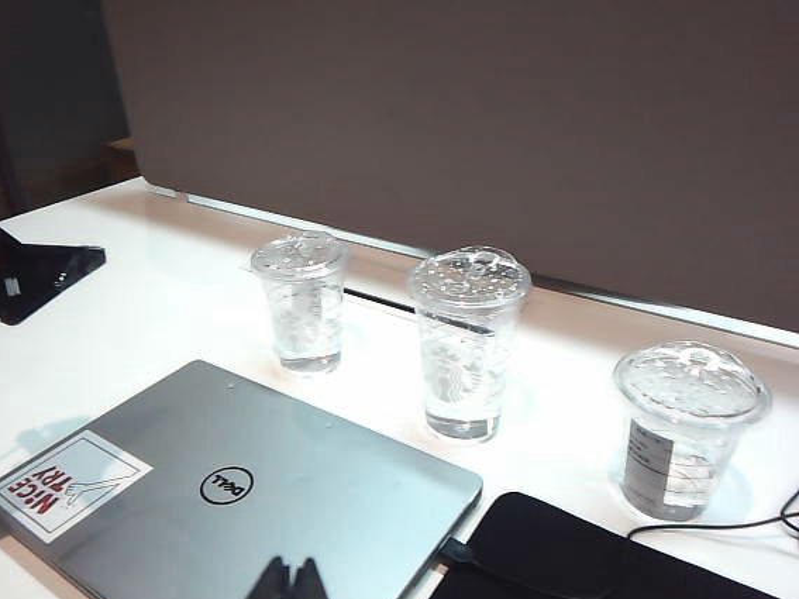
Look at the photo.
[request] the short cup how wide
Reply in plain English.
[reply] The short cup is approximately 8.7 centimeters in width.
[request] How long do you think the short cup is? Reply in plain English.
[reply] The span of the short cup along its longest direction is 12.3 centimeters.
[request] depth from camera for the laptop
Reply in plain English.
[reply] The camera sees the laptop at a depth of 48.0 centimeters.
